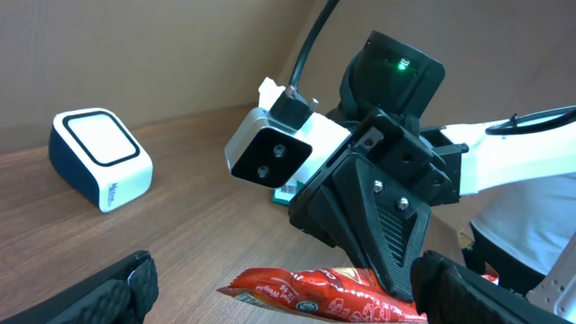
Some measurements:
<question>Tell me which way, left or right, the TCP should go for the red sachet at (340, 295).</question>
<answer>right</answer>
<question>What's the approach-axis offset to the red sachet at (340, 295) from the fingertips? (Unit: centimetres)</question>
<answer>0.7 centimetres</answer>
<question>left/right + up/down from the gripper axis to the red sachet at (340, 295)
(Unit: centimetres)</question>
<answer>2.1 centimetres to the right, then 2.2 centimetres down</answer>
